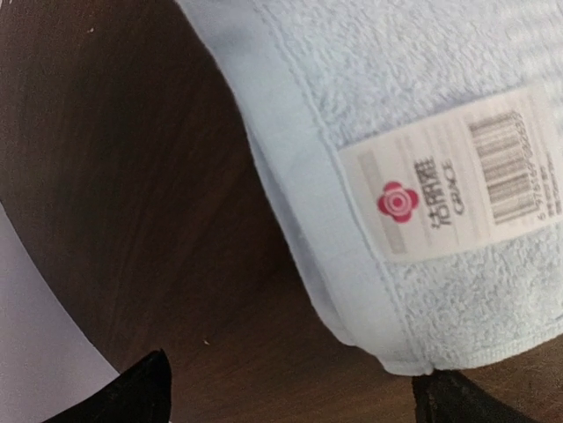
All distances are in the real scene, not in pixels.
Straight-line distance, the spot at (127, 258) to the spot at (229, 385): 8.8 cm.
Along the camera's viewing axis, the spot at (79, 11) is 9.7 cm out.
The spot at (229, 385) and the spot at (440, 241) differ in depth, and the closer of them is the spot at (440, 241).
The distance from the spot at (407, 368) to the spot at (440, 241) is 4.5 cm.
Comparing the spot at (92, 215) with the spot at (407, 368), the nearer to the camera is the spot at (407, 368).
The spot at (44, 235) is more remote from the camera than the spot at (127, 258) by 4.3 cm.
